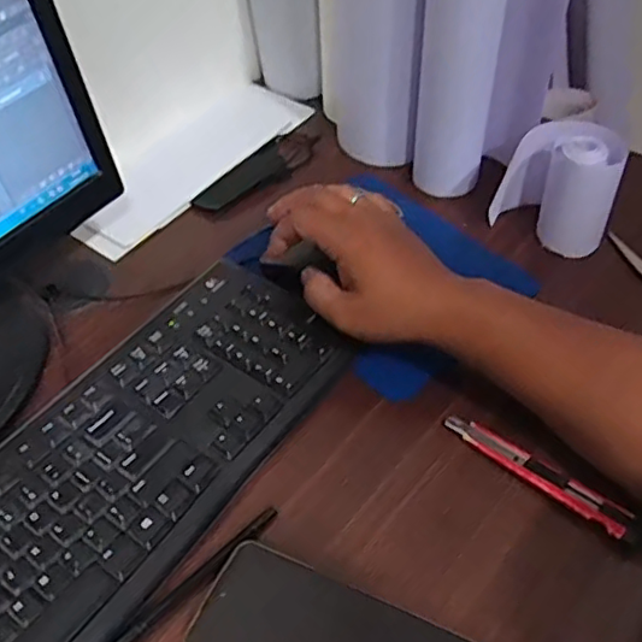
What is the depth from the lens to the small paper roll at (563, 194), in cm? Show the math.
Opposite edges: (601, 125), (545, 248)
True span parallel to the image plane ~ 11.3 cm
Span in the image = sqrt((601 - 545)**2 + (248 - 125)**2) = 135 px
Focal length ~ 680 px
Distance from the camera = focal length * true span / span in the image = 680 * 11.3 / 135 = 56.9 cm
